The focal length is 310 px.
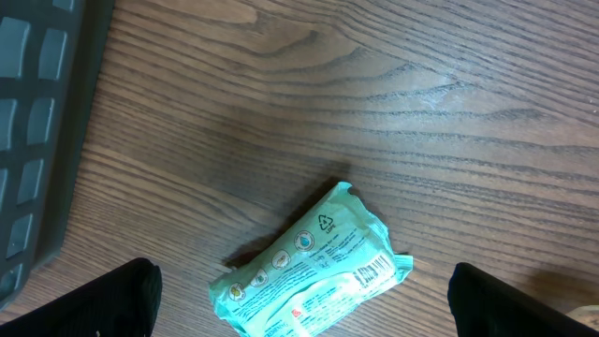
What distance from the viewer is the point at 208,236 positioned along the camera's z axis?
0.226 meters

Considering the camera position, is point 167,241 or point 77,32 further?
point 167,241

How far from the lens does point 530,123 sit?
188mm

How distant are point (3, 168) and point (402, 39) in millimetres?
229

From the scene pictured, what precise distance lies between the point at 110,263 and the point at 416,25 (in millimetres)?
280

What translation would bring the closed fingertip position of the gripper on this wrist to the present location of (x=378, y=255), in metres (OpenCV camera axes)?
(0.050, 0.021, 0.099)

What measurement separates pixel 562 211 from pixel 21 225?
336mm

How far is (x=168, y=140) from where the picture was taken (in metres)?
0.214

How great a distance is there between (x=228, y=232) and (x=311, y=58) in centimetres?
13.5

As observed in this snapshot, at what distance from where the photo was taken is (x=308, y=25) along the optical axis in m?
0.190

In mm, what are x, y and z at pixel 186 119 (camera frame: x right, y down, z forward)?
(-79, -34, 209)

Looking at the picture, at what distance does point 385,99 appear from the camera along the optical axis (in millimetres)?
194

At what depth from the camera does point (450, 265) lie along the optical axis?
0.212 meters

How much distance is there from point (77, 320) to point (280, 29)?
17.9cm

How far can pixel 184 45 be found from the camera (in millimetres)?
200

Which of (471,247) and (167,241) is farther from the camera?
(167,241)

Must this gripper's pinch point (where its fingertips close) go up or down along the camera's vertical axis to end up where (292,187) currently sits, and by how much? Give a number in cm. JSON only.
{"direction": "up", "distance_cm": 2.1}

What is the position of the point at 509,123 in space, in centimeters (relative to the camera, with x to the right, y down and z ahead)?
(13.1, -2.9, 18.9)

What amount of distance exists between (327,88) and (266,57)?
0.044m

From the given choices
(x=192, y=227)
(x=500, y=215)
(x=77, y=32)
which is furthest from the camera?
(x=192, y=227)

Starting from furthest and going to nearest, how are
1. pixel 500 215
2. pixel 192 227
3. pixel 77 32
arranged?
pixel 192 227 > pixel 500 215 > pixel 77 32

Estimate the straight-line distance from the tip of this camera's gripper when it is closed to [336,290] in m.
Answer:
0.117

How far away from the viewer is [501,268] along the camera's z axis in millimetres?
209

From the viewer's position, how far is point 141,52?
0.203m

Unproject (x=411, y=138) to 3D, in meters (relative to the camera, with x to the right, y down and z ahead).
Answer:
(0.071, -0.020, 0.197)

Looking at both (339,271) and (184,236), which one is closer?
(339,271)

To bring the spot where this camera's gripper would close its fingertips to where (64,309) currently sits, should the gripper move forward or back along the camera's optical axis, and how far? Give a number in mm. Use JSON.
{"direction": "back", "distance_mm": 33}
